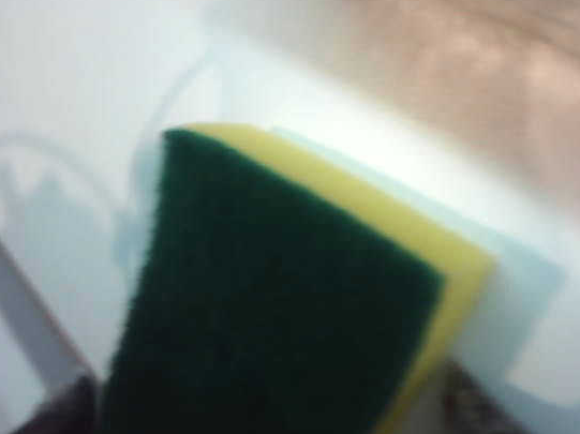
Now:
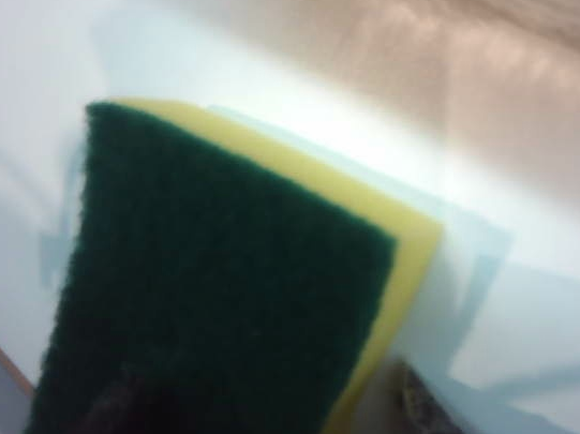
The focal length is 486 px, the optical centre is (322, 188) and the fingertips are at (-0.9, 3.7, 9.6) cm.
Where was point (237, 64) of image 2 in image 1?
[299, 92]
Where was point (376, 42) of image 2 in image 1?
[439, 70]
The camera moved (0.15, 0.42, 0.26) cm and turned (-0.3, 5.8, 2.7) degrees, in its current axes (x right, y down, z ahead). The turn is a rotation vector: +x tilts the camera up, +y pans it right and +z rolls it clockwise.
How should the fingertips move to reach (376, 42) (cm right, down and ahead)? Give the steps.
In image 1: (439, 70)
Lens distortion: small
Corrected for the turn = (439, 70) rotated by (0.3, -5.8, -2.7) degrees = (383, 65)
Shift in y = 65 - 42 = 23 px
Pixels from centre = 65 - 188 = -123 px
Depth = (focal length * move down - pixels from centre * move ahead) / shift = (486 * 0.42 - (-123) * 0.26) / 23 = (204.12 - (-31.98)) / 23 = 236.1 / 23 = 10.3 cm
Right of the camera = (x - centre x) * depth / focal length = (376 - 322) * 10.3 / 486 = 1.1 cm
Down from the camera = (y - centre y) * depth / focal length = (42 - 188) * 10.3 / 486 = -3.1 cm
Offset = (right, down, depth) - fingertips = (1.1, -3.1, 10.3) - (-0.9, 3.7, 9.6) = (2.0, -6.8, 0.7) cm
Between the fingers? no
